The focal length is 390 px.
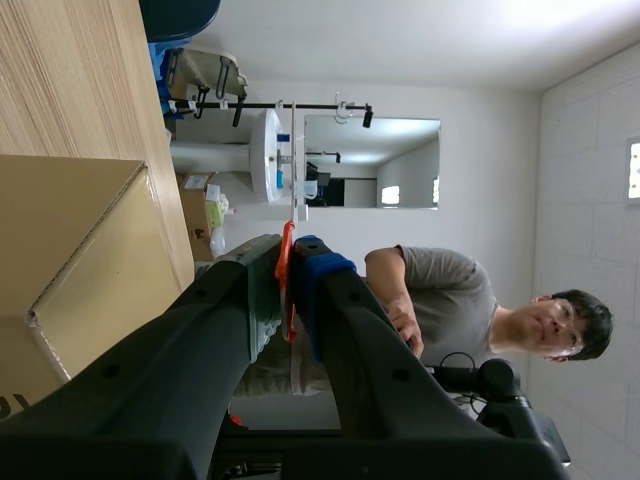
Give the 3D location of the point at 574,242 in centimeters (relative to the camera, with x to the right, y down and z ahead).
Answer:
(140.8, 2.7, 219.7)

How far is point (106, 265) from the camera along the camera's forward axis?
0.150 m

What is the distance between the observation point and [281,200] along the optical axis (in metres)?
2.452

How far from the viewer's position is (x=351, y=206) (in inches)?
104.68

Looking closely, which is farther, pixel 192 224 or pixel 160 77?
pixel 192 224

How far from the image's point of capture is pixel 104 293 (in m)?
0.149

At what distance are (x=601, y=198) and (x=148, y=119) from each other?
7.429 feet

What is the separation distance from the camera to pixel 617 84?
1.911 meters

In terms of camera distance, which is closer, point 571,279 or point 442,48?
point 442,48

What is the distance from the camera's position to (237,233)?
238.1 centimetres

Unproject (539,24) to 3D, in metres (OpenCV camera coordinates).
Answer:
(0.921, -0.921, 1.667)

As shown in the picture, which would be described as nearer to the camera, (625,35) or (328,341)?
(328,341)

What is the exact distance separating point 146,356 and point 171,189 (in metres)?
0.497

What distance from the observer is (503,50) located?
192.0 cm

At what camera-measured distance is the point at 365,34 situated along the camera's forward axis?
1794 mm

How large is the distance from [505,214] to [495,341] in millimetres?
1726

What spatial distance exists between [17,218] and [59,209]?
13 millimetres
